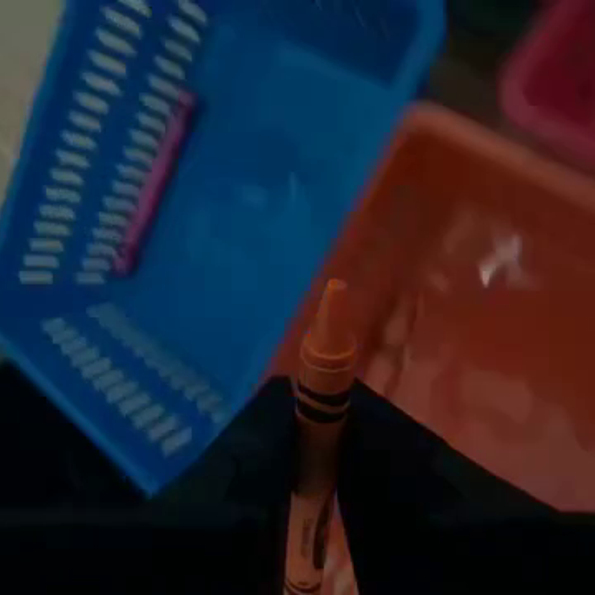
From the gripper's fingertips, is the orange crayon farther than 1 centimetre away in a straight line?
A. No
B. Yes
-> B
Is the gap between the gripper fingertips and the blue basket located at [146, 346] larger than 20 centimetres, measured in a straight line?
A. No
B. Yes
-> A
